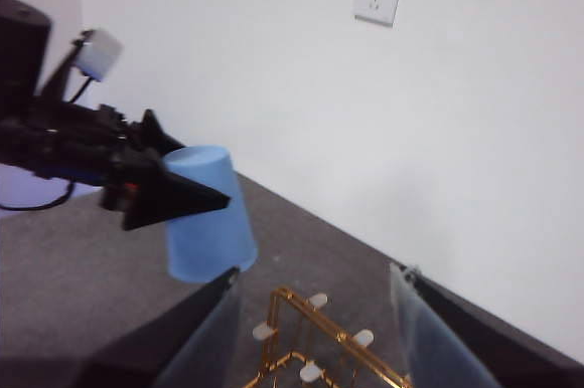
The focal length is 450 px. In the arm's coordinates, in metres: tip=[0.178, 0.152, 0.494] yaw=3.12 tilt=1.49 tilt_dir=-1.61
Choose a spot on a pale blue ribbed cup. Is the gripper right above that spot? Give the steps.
Pale blue ribbed cup: pixel (209, 242)
Where the gripper would land: below the picture
Error right in the picture: about -0.070 m
Error up in the picture: about 0.232 m
Picture right, in the arm's axes = (cos(yaw), sin(yaw)) = (cos(3.12), sin(3.12)) = (-1.000, 0.022)
Picture up, in the arm's axes = (-sin(yaw), cos(yaw)) = (-0.022, -1.000)
Move = error right * picture right + error up * picture up = -0.070 * (-1.000, 0.022) + 0.232 * (-0.022, -1.000) = (0.065, -0.234) m
Target = tip + move = (0.178, 0.152) + (0.065, -0.234) = (0.243, -0.082) m
Length of the move = sqrt(0.065^2 + (-0.234)^2) = 0.243 m
Lined up (within 0.02 m)? 0.243 >= 0.02, so no
